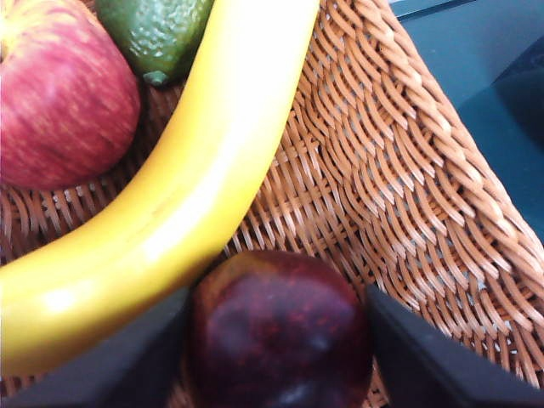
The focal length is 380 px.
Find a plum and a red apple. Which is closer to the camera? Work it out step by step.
Plum: at (280, 326), depth ≈ 9.9 cm
Red apple: at (64, 94), depth ≈ 12.1 cm
Comparison: 9.9 < 12.1
Closer: plum
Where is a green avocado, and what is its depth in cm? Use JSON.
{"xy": [157, 29], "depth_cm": 15.0}
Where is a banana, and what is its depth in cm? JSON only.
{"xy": [196, 188], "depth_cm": 12.9}
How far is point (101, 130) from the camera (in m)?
0.136
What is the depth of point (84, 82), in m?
0.125
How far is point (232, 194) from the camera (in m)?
0.135
